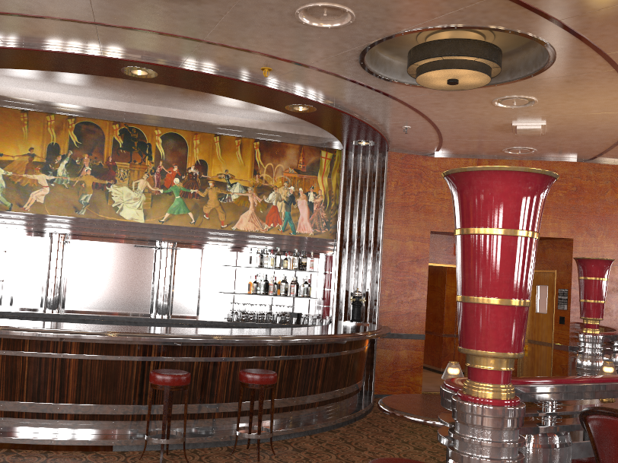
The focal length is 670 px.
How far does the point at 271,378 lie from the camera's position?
5996 mm

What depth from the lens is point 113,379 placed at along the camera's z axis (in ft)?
19.6

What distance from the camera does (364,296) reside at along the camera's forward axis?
30.9ft

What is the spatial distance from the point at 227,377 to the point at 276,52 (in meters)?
3.07

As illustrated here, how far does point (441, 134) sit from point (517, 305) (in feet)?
22.5

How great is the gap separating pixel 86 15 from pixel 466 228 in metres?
4.20

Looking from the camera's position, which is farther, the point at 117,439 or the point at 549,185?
the point at 117,439

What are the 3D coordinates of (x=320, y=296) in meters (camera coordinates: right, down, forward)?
(0.16, 0.96, 9.94)

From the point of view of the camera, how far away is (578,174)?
983 centimetres

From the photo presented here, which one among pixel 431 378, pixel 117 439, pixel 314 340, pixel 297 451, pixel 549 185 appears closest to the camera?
pixel 549 185

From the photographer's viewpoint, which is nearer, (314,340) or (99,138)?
(314,340)

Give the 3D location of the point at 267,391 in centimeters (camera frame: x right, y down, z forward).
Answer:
(-42, 162, 678)

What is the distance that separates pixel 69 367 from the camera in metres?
5.88

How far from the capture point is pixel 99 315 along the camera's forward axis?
8.51 metres

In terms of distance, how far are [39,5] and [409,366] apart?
6927 millimetres

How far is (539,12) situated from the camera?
483 centimetres

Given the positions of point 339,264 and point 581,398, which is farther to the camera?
point 339,264

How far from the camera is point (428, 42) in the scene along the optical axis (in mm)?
5690

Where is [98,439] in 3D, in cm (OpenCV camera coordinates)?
(-184, 182, 581)

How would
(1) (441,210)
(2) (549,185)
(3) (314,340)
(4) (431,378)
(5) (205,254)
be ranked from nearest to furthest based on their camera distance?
(2) (549,185) < (3) (314,340) < (5) (205,254) < (1) (441,210) < (4) (431,378)

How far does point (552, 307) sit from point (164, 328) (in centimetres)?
619

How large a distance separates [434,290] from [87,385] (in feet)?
28.3

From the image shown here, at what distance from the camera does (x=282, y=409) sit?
6947mm
